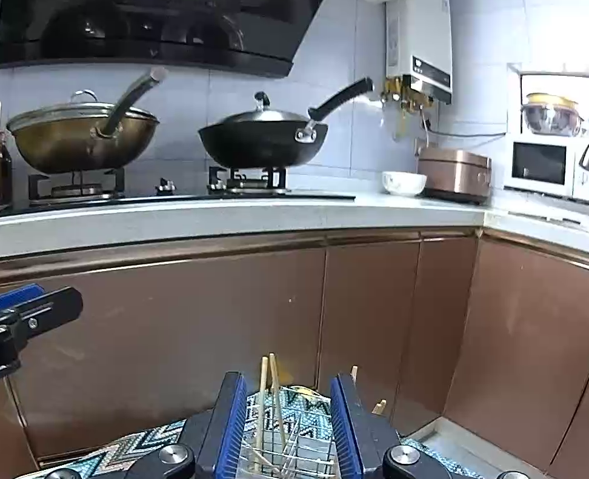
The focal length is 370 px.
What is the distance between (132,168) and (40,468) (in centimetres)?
81.0

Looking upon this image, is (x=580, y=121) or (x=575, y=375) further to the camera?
(x=580, y=121)

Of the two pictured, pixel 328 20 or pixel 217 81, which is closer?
pixel 217 81

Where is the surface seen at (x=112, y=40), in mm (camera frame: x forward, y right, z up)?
(811, -474, 549)

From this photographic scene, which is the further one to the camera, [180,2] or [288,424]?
[180,2]

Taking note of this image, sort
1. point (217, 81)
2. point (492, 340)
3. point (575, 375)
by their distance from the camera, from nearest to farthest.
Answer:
1. point (575, 375)
2. point (492, 340)
3. point (217, 81)

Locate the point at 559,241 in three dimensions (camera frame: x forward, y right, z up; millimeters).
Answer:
(808, 699, 20)

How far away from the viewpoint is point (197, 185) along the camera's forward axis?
1.106 m

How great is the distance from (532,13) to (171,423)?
198.8 centimetres

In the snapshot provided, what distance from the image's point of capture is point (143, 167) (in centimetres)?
100.9

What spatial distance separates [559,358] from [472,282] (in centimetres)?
35.9

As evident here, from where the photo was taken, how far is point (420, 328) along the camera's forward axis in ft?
3.020

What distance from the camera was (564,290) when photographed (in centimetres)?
79.8

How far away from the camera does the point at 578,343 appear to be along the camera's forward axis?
751 mm

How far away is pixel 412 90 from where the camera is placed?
1.467m

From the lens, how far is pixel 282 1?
911 mm

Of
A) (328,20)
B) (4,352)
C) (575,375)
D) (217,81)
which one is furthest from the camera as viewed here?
(328,20)

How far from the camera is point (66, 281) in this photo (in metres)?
0.428

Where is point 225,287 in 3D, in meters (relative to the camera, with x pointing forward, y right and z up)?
(0.573, -0.108, -0.074)

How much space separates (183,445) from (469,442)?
1292 mm

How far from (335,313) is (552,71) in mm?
1449

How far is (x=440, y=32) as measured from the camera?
1416 millimetres

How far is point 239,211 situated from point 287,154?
32.6 centimetres
